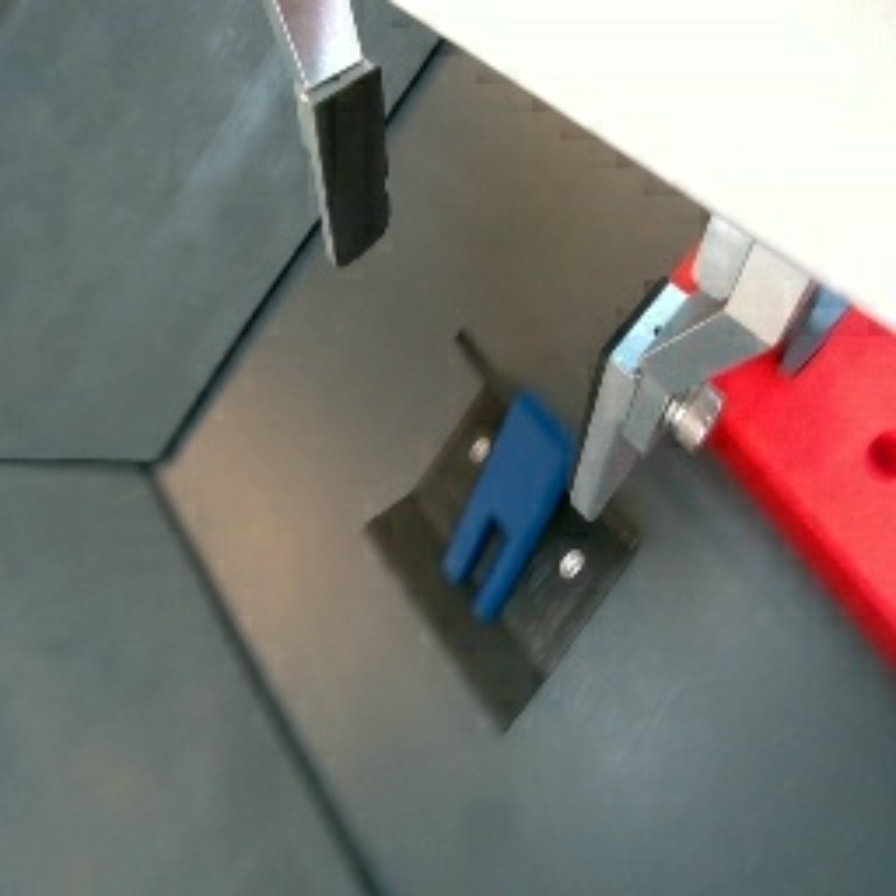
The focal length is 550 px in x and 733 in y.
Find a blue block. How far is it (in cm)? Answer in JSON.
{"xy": [523, 481], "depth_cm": 27.8}
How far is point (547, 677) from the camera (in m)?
0.319
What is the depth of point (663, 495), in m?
0.313
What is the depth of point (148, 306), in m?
0.402
